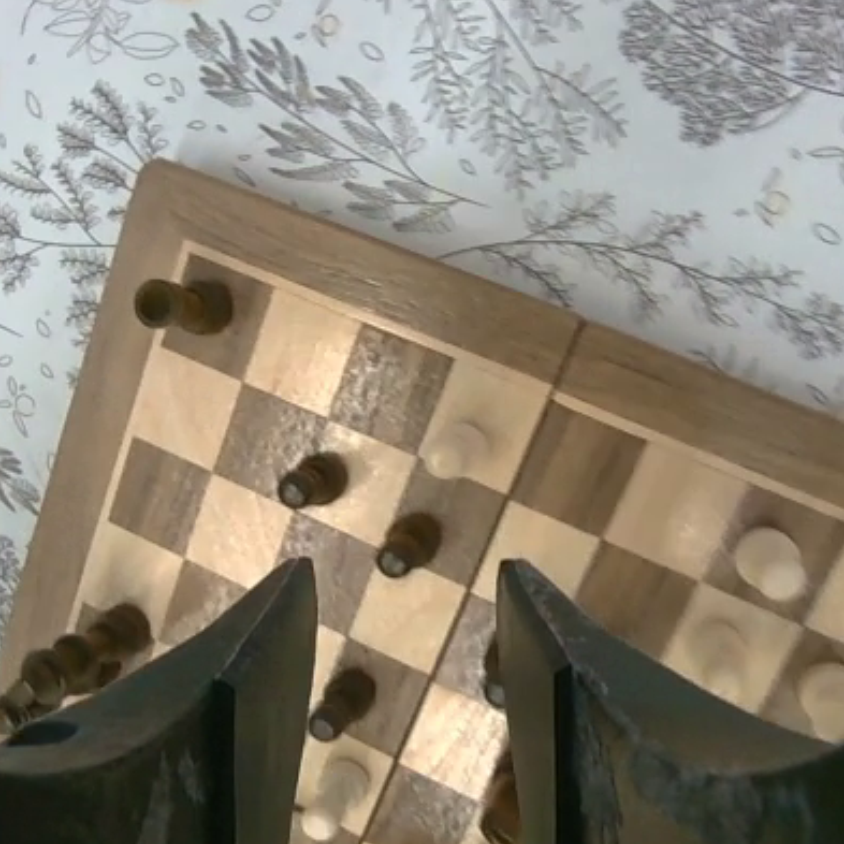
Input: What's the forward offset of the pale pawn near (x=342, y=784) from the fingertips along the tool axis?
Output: Roughly 12 mm ahead of the tips.
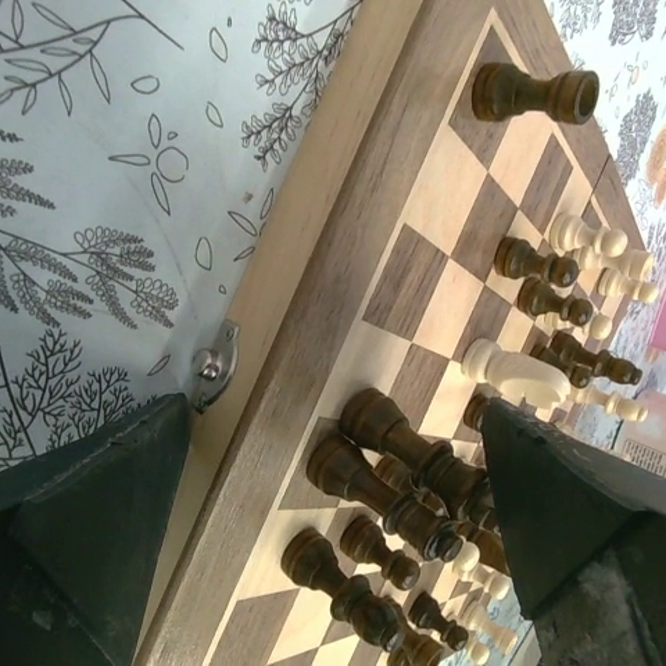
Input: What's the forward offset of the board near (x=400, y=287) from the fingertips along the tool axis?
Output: Roughly 37 mm ahead of the tips.
